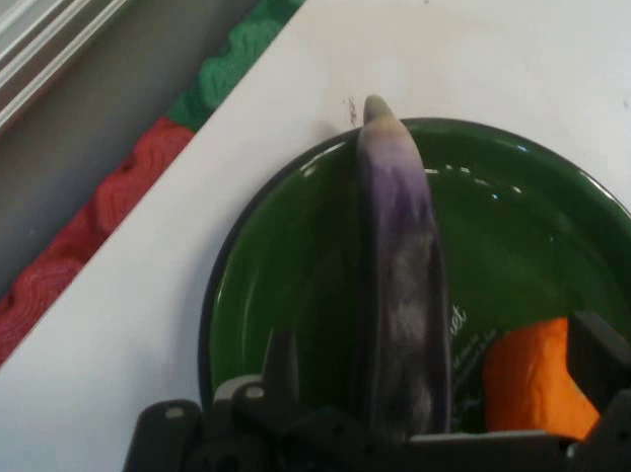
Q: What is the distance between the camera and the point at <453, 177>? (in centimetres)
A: Approximately 32.4 cm
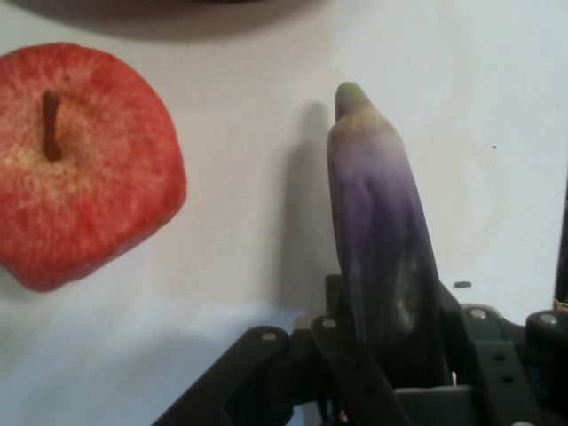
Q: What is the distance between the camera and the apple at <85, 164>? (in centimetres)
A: Approximately 15.3 cm
